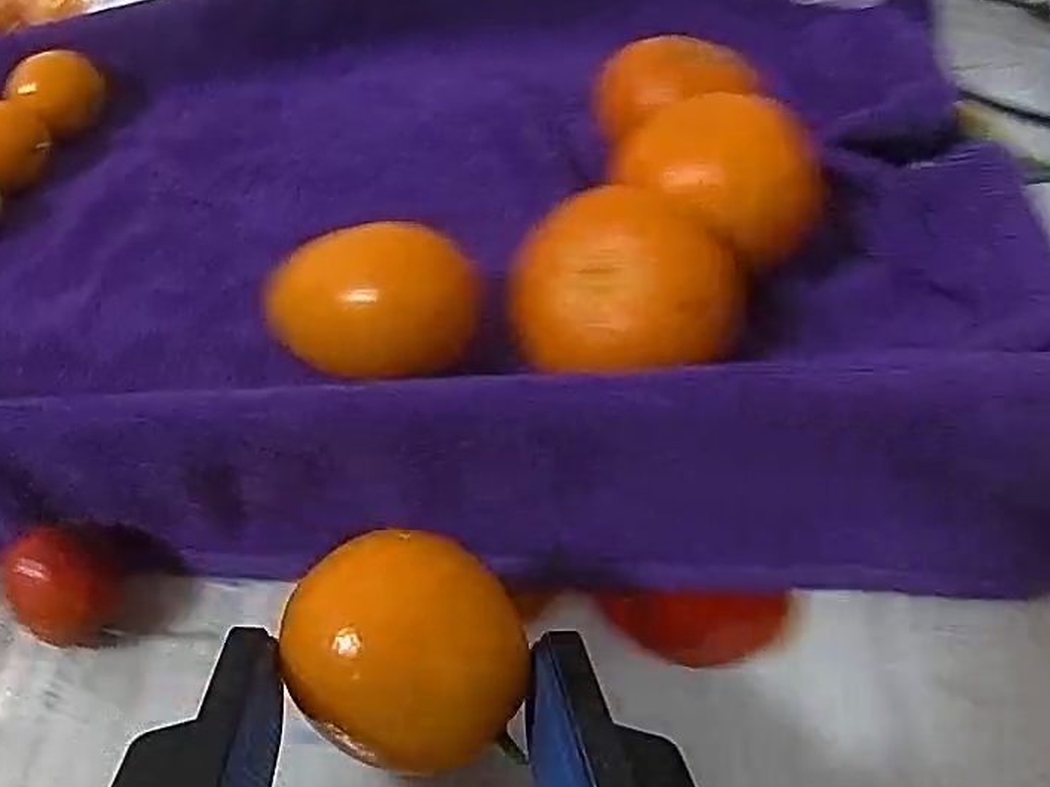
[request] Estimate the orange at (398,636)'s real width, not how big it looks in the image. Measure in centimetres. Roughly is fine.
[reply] Somewhere near 3 centimetres.
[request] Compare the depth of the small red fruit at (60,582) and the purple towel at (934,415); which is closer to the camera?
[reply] The purple towel is closer.
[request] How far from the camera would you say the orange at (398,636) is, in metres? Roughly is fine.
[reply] I'd estimate 0.11 metres.
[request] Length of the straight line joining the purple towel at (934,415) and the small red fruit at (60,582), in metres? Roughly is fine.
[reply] 0.14 metres or so.
